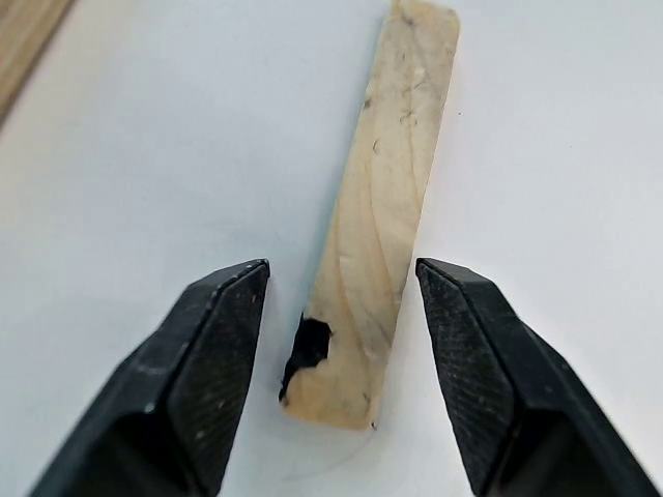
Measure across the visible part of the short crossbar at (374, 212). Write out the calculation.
True size ~ 2.8 cm
Edge pixels: (334, 204), (418, 222)
Apparent size = sqrt((418 - 334)**2 + (222 - 204)**2) = 86 px
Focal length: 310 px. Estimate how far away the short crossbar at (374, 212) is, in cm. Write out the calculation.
Depth = focal length * true size / apparent size = 310 * 2.8 / 86 = 10.1 cm
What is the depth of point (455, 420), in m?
0.07
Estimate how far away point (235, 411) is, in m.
0.07
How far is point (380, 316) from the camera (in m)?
0.09
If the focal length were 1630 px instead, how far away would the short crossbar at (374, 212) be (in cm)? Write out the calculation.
Depth = focal length * true size / apparent size = 1630 * 2.8 / 86 = 53.1 cm
